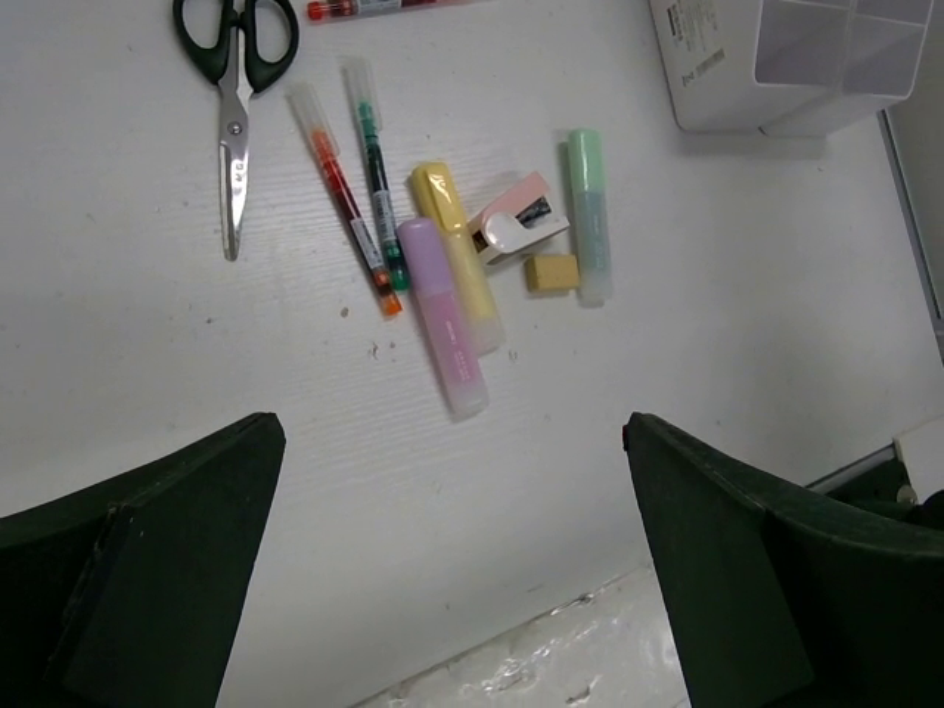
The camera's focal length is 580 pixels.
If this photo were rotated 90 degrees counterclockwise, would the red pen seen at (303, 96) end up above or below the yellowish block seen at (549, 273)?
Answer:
below
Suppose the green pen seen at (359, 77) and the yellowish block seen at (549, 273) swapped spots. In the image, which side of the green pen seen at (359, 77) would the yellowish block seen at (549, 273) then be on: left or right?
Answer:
left
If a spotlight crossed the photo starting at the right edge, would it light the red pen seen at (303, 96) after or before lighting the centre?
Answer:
after
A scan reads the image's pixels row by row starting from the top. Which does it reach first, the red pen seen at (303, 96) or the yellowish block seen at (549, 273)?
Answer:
the red pen
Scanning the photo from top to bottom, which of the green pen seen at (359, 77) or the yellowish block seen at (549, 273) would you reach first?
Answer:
the green pen
